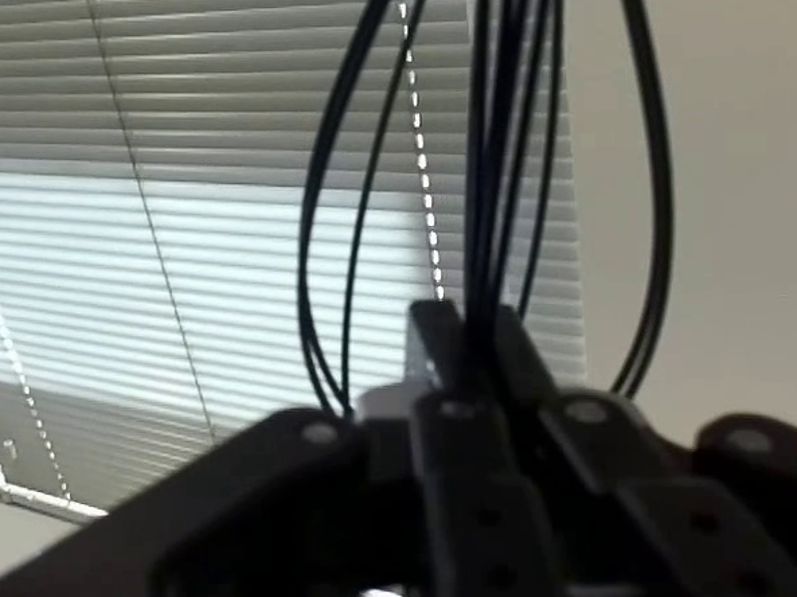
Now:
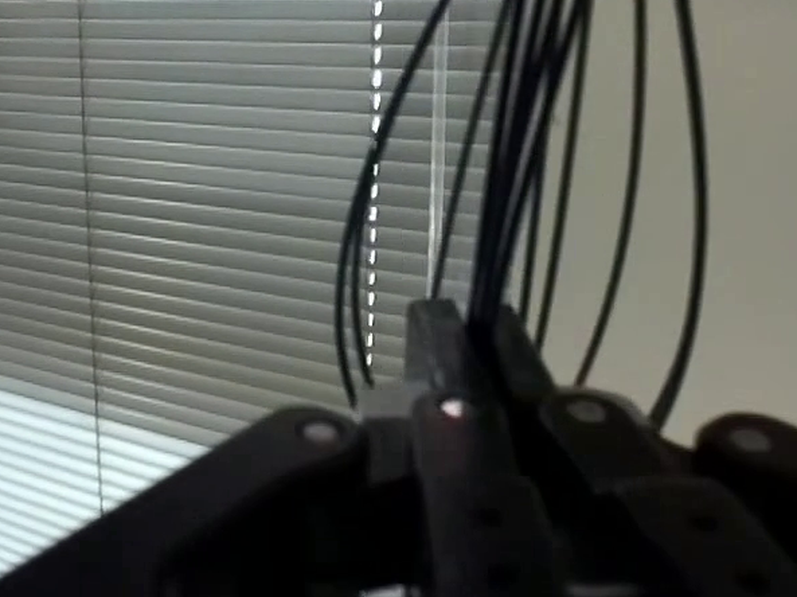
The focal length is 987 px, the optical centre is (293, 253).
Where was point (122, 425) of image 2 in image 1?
[166, 182]
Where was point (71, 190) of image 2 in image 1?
out of view
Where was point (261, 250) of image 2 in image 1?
out of view
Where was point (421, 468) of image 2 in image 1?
on the gripper
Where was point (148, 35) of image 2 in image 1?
out of view
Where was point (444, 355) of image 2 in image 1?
on the gripper
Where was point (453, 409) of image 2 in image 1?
on the gripper
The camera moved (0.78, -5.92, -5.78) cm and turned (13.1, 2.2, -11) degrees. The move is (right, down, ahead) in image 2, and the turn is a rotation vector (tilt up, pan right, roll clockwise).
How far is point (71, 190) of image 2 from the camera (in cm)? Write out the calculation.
Match in image 1: out of view, so can't triangulate
Depth ≈ 114.2 cm
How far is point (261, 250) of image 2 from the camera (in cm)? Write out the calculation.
Match in image 1: out of view, so can't triangulate
Depth ≈ 102.5 cm
